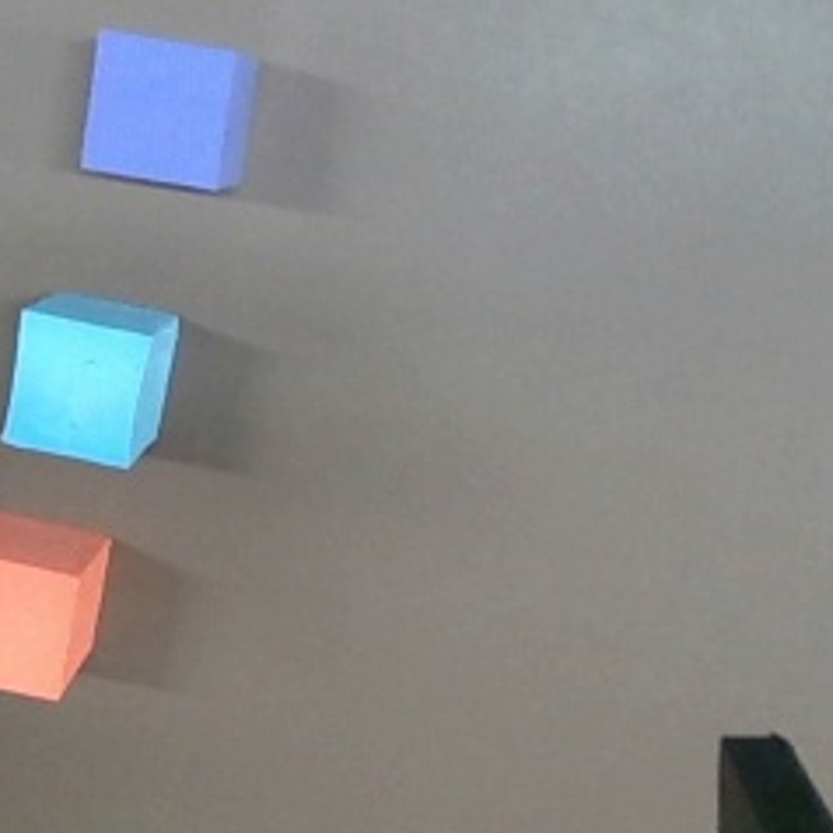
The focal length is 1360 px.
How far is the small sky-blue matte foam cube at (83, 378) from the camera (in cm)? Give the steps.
Real size ≈ 6.8 cm
Edges: (15, 365), (166, 394)
Size in pixels = √((166 - 15)² + (394 - 365)²) = 154 px
Depth = focal length · real size / size in pixels = 1360 · 6.8 / 154 = 60.1 cm
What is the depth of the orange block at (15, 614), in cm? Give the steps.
Real size ≈ 7.8 cm
Edges: (1, 687), (35, 518)
Size in pixels = √((35 - 1)² + (687 - 518)²) = 172 px
Depth = focal length · real size / size in pixels = 1360 · 7.8 / 172 = 61.7 cm
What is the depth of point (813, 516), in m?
0.64
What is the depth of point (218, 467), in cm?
65.7
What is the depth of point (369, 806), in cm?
67.4
